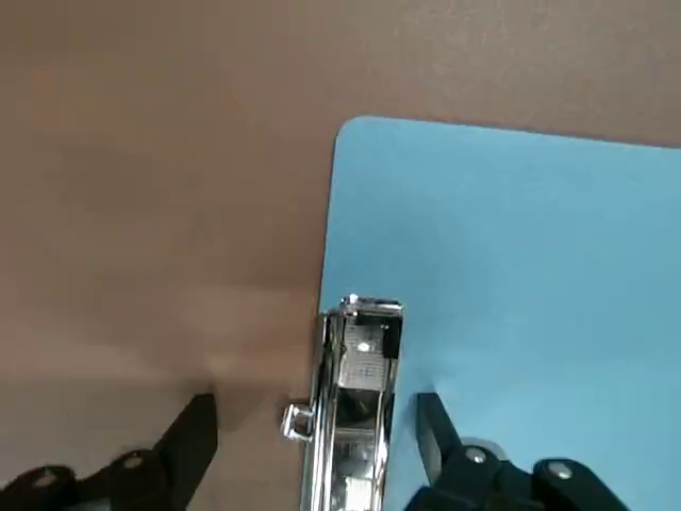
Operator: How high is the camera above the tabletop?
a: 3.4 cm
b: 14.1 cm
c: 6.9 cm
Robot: b: 14.1 cm
